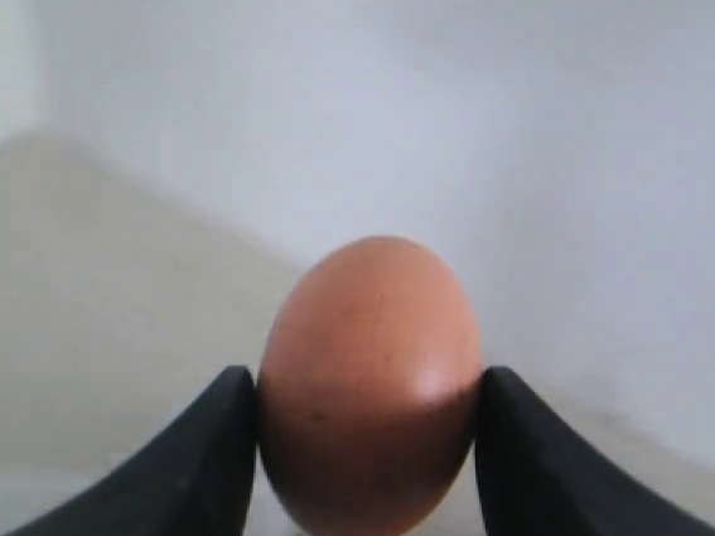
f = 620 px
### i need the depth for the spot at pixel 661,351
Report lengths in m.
0.480 m

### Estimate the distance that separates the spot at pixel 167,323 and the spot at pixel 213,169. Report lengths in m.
0.221 m

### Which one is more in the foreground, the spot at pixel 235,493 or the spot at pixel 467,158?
the spot at pixel 235,493

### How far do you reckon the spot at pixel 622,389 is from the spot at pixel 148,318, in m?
0.421 m

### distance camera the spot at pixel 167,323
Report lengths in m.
0.580 m

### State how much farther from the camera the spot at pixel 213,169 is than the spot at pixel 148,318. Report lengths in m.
0.142 m

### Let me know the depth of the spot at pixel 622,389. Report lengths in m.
0.518 m

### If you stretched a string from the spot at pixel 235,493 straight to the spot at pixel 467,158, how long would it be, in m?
0.436 m

